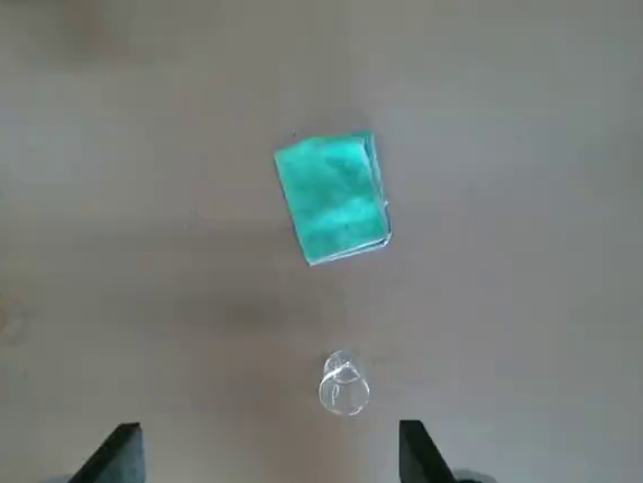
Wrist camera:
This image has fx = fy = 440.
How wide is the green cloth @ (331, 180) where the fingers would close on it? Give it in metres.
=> 0.115 metres
